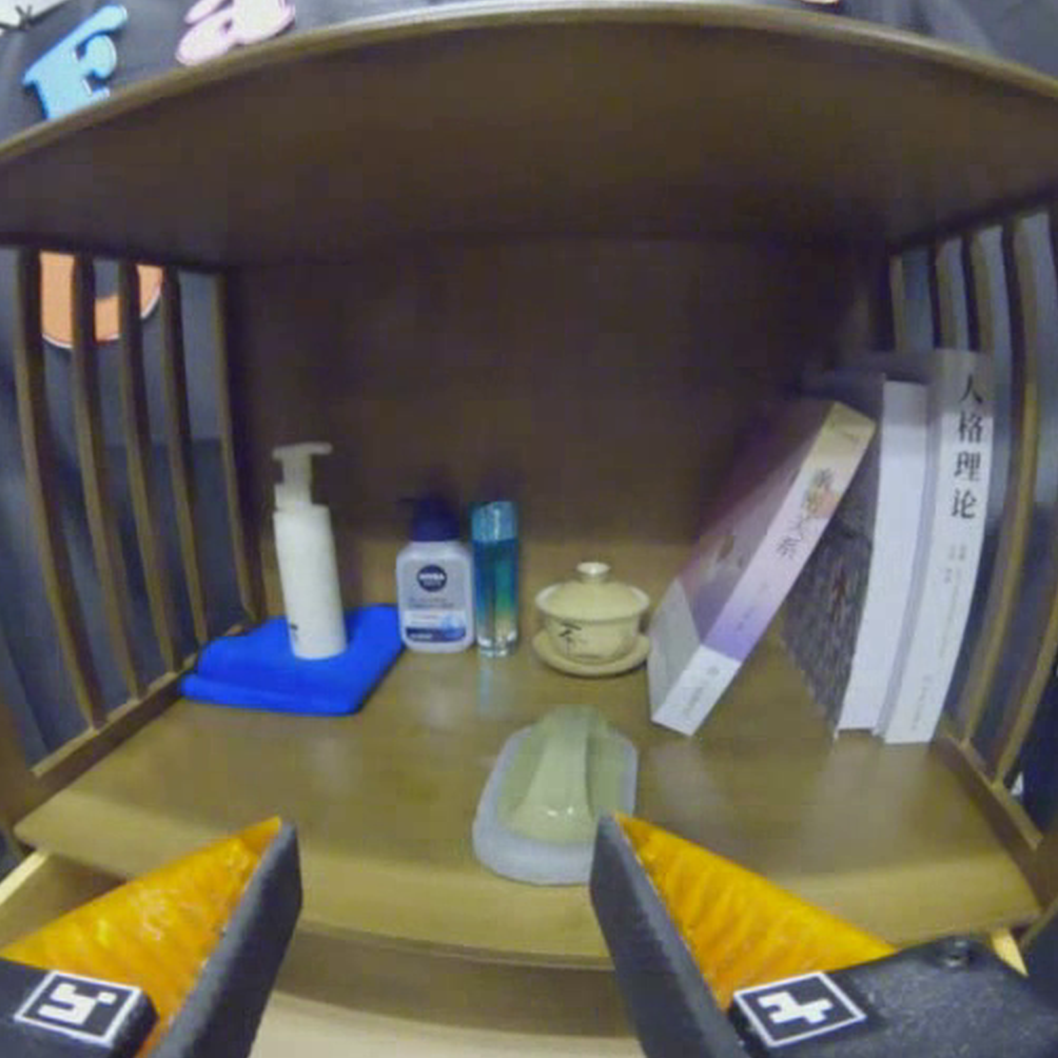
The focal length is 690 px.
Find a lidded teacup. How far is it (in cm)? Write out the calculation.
Position in the image: (593, 620)
Opposite edges: (536, 619), (643, 619)
Size in pixels = 643 - 536 = 107 px
Actual size ≈ 7.6 cm
Distance from the camera = focal length * actual size / size in pixels = 690 * 7.6 / 107 = 49.0 cm
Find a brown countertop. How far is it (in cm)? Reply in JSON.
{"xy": [390, 782], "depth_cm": 37.2}
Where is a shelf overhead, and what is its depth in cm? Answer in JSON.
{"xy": [538, 110], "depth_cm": 21.3}
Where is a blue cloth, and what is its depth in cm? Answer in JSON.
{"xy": [294, 667], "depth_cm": 48.2}
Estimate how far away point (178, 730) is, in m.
0.429
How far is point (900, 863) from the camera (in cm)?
25.4
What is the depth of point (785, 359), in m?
0.448
